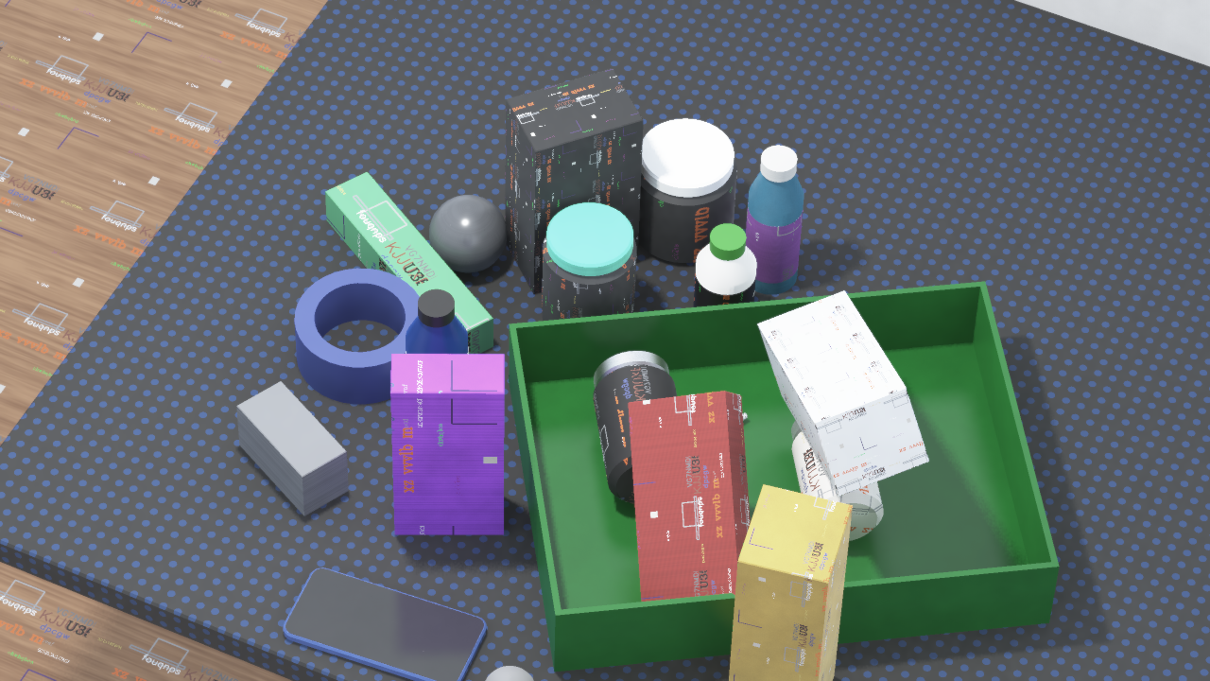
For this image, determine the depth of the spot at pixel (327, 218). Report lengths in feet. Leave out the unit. 11.6
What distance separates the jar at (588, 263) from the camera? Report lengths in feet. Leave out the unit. 11.1
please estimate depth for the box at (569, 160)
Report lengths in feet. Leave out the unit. 11.1
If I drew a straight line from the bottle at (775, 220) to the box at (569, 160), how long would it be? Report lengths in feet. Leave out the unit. 0.6
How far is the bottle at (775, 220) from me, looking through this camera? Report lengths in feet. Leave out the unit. 11.2
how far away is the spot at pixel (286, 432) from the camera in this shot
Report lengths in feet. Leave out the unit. 10.9
